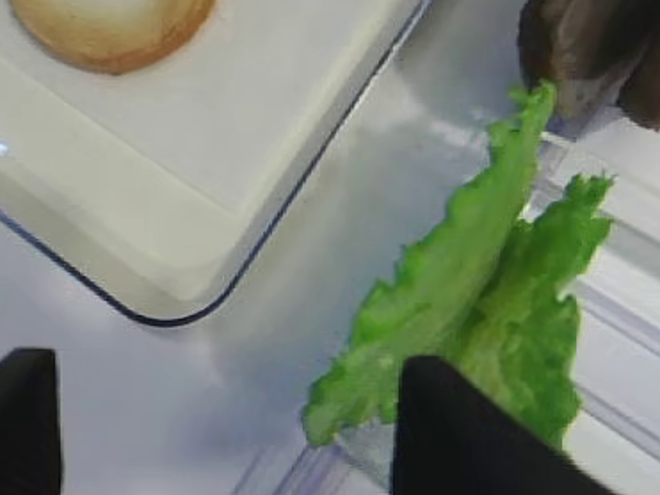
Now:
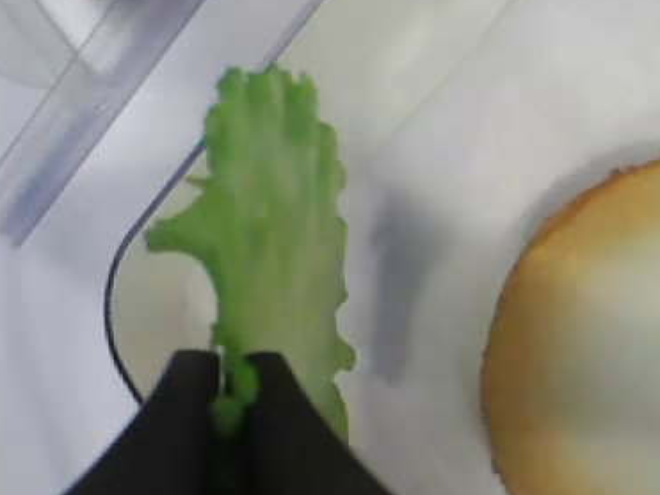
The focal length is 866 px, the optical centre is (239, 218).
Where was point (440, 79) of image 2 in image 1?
out of view
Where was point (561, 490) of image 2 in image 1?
[38, 11]
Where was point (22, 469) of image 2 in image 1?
out of view
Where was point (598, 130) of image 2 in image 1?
out of view
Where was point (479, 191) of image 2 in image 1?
out of view
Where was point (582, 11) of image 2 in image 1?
out of view
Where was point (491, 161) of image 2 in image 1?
out of view
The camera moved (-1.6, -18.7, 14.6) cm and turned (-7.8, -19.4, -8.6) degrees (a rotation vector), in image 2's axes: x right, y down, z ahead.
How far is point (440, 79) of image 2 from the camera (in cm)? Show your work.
Same point in image 1: out of view, so can't triangulate
Depth by eye ≈ 22.4 cm
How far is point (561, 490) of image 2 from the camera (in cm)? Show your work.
Same point in image 1: (38, 11)
Lens distortion: small
Without the rotation = (38, 11) rotated by (7.8, 19.4, 8.6) degrees = (376, -122)
Shift in y = -122 - 490 = -612 px
Pixels from centre = -122 - 218 = -340 px
Depth = (focal length × move down - pixels from centre × move ahead) / shift = (866 × (-18.7) - (-340) × 14.6) / (-612) = (-16194.2 - (-4964)) / (-612) = -11230.2 / (-612) = 18.4 cm
